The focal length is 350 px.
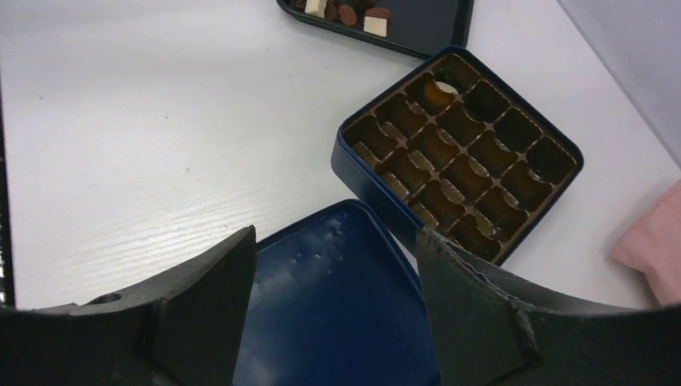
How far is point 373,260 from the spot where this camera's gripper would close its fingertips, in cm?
18.7

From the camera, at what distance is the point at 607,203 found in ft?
1.274

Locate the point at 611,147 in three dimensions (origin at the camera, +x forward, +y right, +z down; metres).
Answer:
(0.418, 0.331, -0.057)

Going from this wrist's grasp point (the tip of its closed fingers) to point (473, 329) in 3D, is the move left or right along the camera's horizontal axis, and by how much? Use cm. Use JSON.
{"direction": "right", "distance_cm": 3.5}

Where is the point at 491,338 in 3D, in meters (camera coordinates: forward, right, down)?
(0.076, 0.034, 0.032)

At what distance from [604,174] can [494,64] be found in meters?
0.185

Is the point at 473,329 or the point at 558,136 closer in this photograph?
the point at 473,329

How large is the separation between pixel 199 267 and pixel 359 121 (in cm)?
24.8

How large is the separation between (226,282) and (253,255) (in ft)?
0.111

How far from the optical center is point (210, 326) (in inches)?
3.76

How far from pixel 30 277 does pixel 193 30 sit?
296mm

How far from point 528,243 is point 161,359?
370 millimetres

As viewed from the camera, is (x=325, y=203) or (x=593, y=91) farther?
(x=593, y=91)

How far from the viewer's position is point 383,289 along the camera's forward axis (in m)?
0.319

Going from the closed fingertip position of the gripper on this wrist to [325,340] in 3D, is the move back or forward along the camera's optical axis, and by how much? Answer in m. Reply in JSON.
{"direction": "forward", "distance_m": 0.147}

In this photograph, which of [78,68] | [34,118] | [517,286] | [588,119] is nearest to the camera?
[517,286]

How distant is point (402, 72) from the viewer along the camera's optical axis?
416 mm

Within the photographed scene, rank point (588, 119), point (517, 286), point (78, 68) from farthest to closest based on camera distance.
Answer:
point (588, 119) → point (78, 68) → point (517, 286)

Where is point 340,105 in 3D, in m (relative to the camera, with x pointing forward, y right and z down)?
(0.387, 0.002, -0.099)

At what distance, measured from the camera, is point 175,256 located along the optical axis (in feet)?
1.006

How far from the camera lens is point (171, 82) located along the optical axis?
0.370 metres

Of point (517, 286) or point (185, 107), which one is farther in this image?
point (185, 107)

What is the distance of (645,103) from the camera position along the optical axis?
0.449 metres

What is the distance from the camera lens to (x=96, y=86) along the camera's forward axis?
0.357 meters

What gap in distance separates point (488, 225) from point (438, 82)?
0.162 m

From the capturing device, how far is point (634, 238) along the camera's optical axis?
340 millimetres

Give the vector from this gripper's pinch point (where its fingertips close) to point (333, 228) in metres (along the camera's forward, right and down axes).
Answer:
(0.184, -0.003, 0.016)
